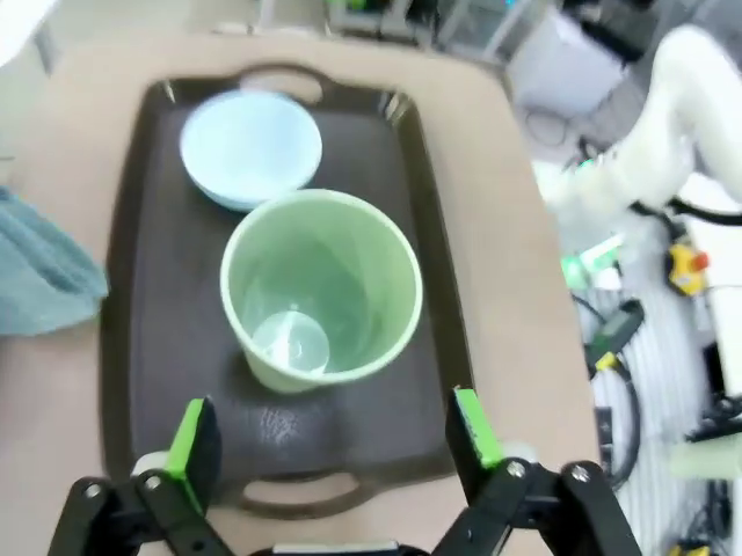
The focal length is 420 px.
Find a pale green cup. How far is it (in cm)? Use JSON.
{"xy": [321, 291], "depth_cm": 29.6}
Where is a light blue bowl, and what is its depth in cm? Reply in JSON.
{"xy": [252, 146], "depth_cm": 35.3}
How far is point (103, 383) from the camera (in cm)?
25.4
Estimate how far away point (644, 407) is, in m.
0.58
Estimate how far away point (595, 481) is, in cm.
8.6
